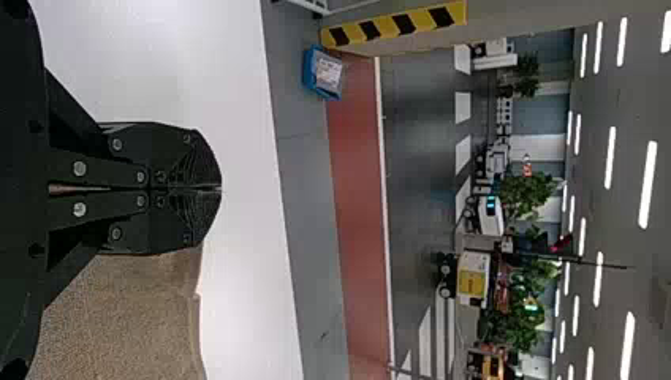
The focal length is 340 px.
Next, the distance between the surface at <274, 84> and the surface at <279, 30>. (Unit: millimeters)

270mm

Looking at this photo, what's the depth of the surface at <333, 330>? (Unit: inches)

88.1in

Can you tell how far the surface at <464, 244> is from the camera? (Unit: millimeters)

6510mm

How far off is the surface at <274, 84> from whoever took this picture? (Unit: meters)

1.652m

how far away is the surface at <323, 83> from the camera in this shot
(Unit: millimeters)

1873mm

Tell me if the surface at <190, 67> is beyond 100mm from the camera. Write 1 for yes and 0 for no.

1

